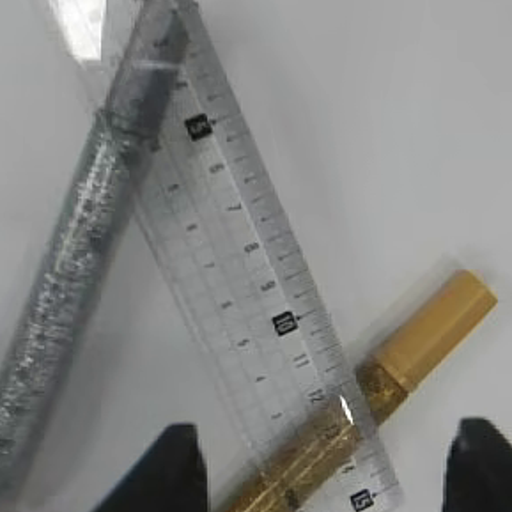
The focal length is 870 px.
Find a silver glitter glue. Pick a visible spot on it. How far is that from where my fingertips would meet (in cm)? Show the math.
Where the fingertips would meet: at (323, 446), depth: about 12.1 cm
Silver glitter glue: at (98, 204), depth: about 19.9 cm
Ahead = object depth - fingertip depth = 19.9 - 12.1 = 7.8 cm
Right of the fingertips: about -5.2 cm
Down from the fingertips: about -3.9 cm
Total distance = sqrt(ahead^2 + right^2 + down^2) = sqrt(7.8^2 + (-5.2)^2 + (-3.9)^2) = 10.2 cm
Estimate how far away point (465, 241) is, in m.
0.22
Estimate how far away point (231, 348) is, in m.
0.21
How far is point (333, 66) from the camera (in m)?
0.21
